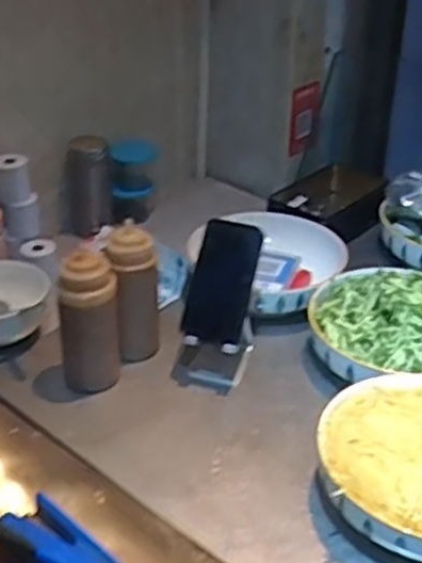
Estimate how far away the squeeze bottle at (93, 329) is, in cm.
88.2
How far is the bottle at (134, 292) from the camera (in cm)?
92.2
